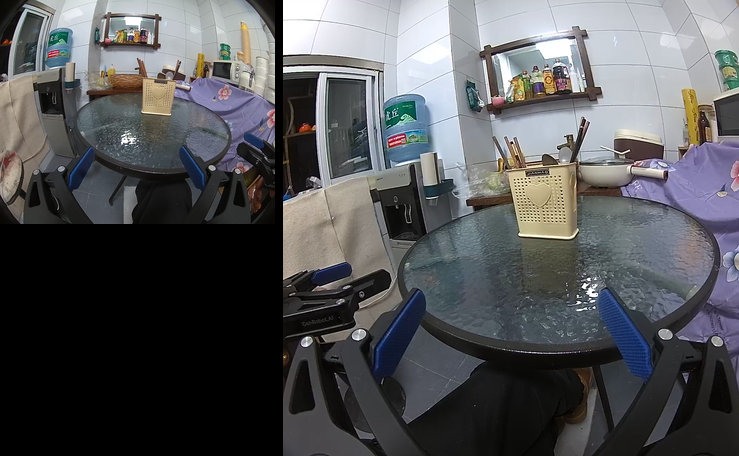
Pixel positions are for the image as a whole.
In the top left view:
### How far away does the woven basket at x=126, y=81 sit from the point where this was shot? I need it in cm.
approximately 94.6 centimetres

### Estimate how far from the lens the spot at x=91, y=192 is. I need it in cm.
approximately 66.3 centimetres

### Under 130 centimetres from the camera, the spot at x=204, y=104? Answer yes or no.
yes

